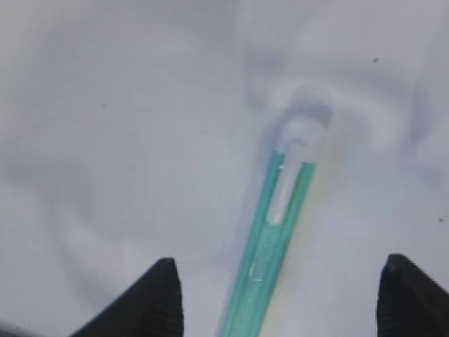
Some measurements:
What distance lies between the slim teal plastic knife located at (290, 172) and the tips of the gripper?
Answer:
3.8 centimeters
